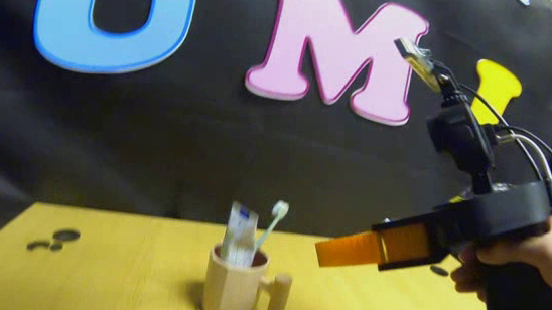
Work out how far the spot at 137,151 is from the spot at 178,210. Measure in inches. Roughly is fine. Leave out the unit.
7

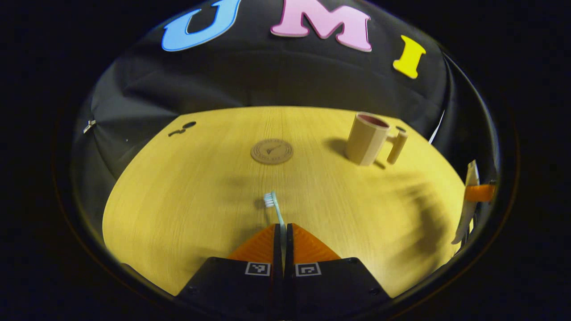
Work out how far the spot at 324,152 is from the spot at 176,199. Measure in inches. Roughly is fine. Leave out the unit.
13

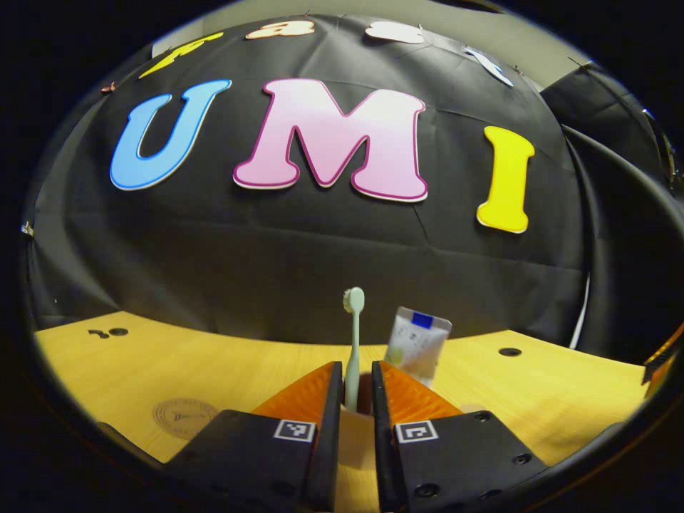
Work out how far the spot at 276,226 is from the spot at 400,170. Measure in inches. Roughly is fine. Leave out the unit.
10

